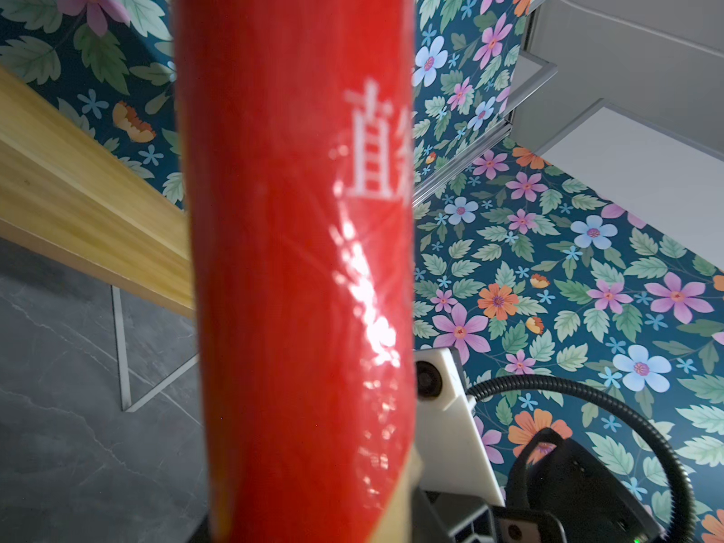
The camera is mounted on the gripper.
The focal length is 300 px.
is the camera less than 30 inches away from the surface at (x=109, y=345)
yes
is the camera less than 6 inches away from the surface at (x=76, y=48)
no
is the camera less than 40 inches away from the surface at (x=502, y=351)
yes
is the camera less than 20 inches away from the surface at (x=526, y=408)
no
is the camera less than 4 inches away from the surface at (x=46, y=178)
no
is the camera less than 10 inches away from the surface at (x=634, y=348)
no
